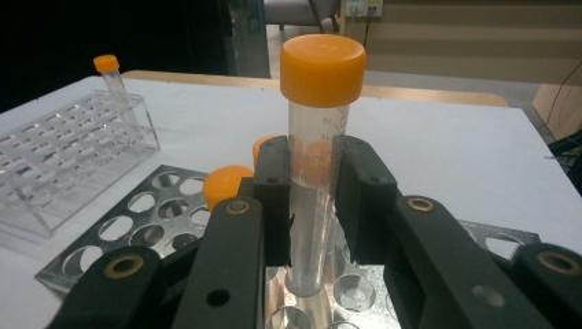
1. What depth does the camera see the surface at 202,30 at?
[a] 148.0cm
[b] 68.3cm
[a] 148.0cm
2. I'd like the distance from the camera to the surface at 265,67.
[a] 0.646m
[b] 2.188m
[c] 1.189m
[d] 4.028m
[b] 2.188m
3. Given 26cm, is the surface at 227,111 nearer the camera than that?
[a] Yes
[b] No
[b] No
